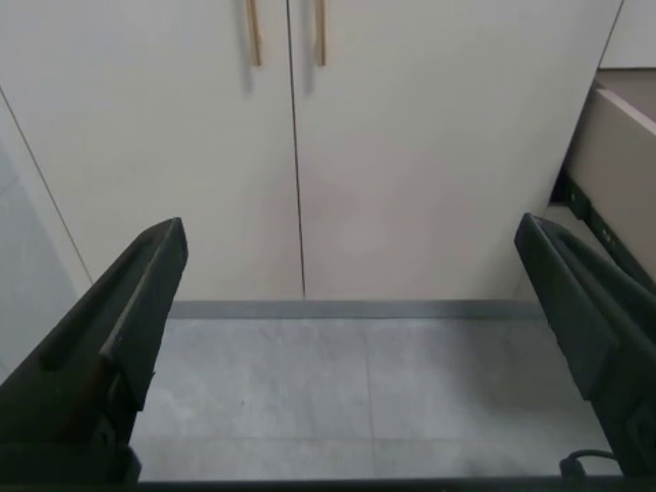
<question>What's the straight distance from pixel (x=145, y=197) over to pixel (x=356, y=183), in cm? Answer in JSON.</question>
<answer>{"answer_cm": 34.6}</answer>
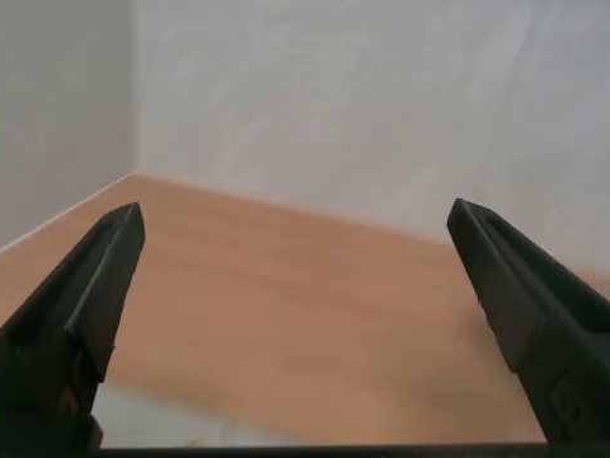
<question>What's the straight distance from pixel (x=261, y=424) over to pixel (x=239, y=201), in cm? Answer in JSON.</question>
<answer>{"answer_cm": 57.6}</answer>
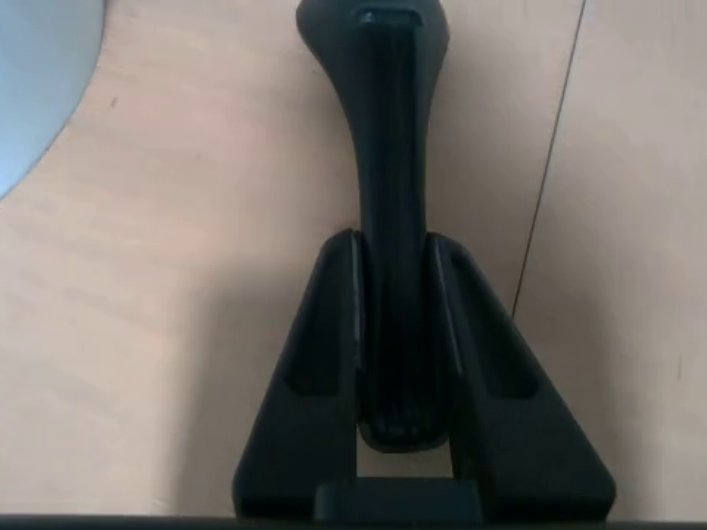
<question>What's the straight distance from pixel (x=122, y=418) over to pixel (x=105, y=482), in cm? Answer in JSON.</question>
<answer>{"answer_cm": 1.7}</answer>
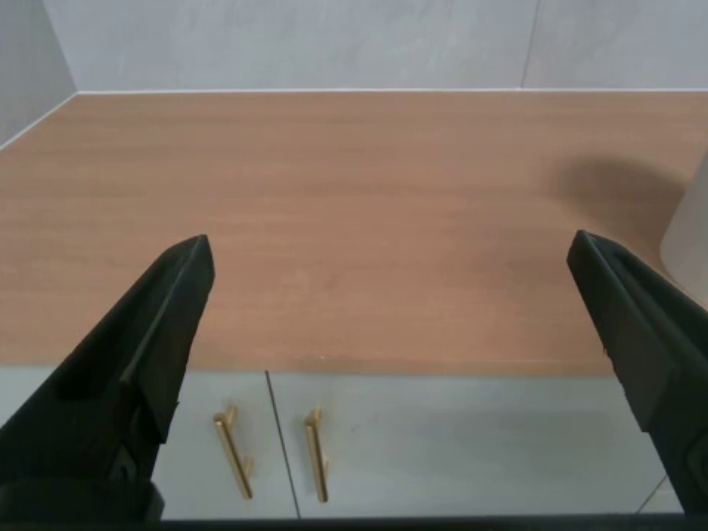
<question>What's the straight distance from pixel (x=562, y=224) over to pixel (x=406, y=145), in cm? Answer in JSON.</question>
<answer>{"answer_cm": 25.6}</answer>
